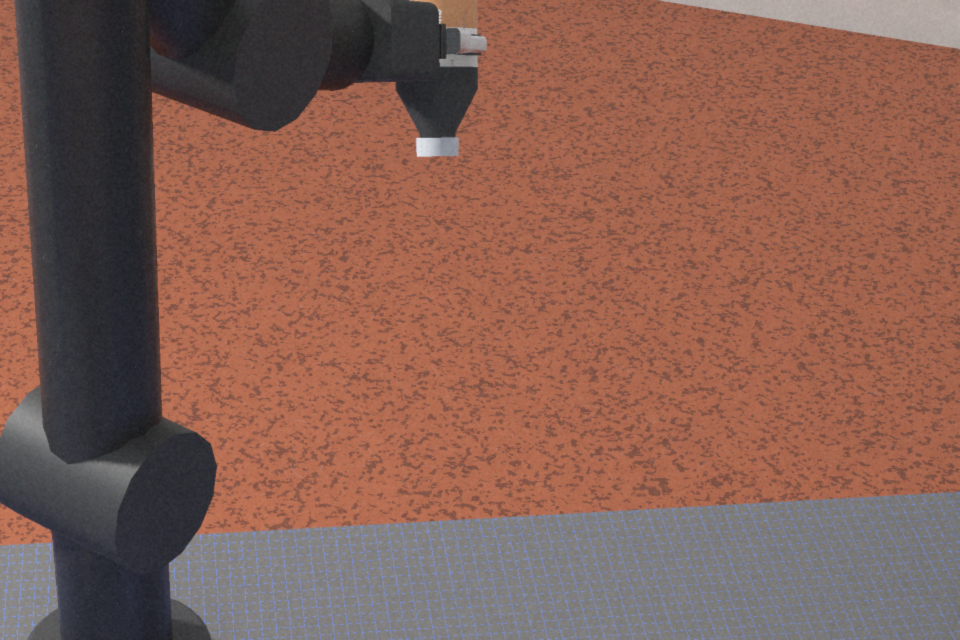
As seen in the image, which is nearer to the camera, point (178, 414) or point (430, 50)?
point (430, 50)

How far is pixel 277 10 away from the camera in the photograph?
1270 millimetres

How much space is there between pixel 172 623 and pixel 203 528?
119.1 cm

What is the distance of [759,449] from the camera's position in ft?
9.29

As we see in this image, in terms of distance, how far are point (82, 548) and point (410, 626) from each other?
0.27 metres

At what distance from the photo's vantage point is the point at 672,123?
142.77 inches

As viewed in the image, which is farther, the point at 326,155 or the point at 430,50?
the point at 326,155

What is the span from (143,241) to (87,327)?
2.42 inches

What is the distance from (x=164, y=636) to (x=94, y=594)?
0.230 ft

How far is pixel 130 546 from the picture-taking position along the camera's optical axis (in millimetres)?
1326

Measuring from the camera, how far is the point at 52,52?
1180 mm

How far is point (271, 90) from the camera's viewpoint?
129.2cm

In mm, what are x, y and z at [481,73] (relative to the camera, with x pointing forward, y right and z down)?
(3763, 3, -432)

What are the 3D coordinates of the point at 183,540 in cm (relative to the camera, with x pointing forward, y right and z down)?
(137.4, -19.0, 14.1)

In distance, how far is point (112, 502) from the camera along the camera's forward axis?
1.30m

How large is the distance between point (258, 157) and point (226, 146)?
2.55 inches

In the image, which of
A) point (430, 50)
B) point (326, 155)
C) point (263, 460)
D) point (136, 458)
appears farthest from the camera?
point (326, 155)

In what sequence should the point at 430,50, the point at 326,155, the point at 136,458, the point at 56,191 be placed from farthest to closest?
the point at 326,155
the point at 430,50
the point at 136,458
the point at 56,191

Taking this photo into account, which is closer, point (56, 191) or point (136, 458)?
point (56, 191)

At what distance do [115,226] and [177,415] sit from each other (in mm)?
1632

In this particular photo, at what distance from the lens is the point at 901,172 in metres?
3.51

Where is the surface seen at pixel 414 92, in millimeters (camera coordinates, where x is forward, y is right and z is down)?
(1511, -46, -160)

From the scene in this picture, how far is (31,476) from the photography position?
1.34 meters
